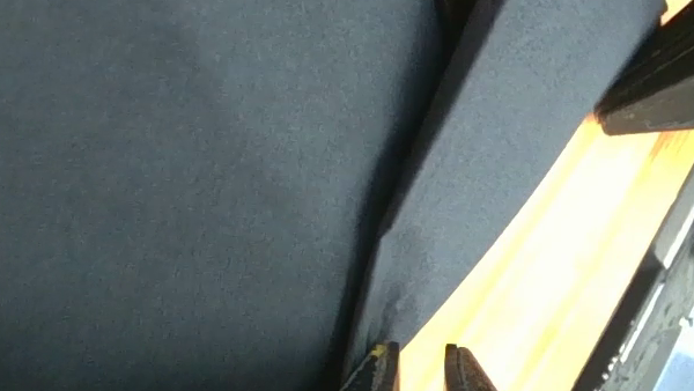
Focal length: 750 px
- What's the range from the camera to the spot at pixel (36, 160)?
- Its depth is about 7.9 centimetres.
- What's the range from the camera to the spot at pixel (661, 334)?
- Its depth is about 40.0 centimetres.
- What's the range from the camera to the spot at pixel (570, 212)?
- Its depth is about 22.3 centimetres.
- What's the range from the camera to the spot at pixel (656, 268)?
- Its depth is about 36.3 centimetres.
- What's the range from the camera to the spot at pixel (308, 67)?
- Its depth is about 10.9 centimetres.
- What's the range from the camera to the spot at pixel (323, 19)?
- Its depth is about 10.8 centimetres.
